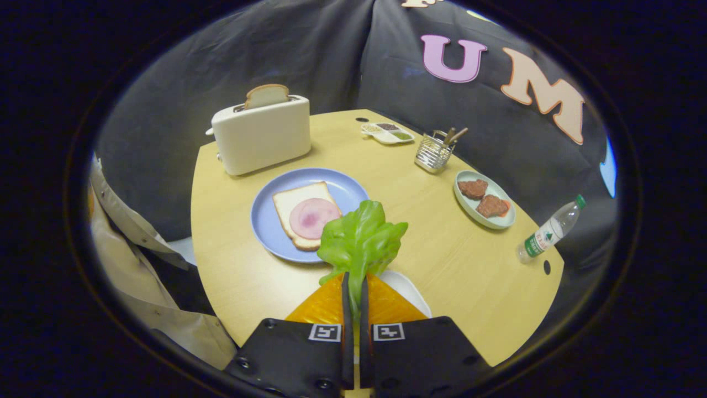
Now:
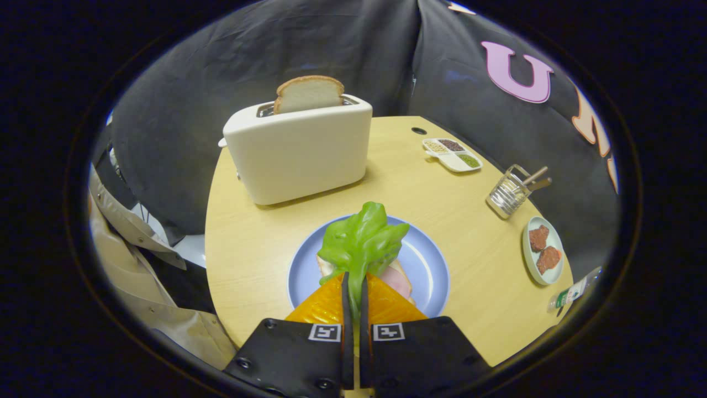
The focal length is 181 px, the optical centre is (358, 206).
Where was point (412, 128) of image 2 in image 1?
[356, 118]
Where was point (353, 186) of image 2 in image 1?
[302, 158]
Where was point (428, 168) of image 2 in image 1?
[364, 143]
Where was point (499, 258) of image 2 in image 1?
[430, 201]
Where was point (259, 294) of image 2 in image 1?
[232, 234]
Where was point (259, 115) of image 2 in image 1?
[235, 111]
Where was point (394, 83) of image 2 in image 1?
[342, 83]
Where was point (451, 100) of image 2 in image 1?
[391, 91]
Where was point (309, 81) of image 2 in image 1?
[266, 88]
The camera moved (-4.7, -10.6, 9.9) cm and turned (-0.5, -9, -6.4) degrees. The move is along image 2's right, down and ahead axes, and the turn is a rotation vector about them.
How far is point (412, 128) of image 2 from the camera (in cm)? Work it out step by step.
Match in image 1: (356, 118)
Lens distortion: too large to triangulate
Depth ~ 56.3 cm
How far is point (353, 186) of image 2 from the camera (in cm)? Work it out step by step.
Match in image 1: (302, 158)
Lens distortion: too large to triangulate
Depth ~ 34.3 cm
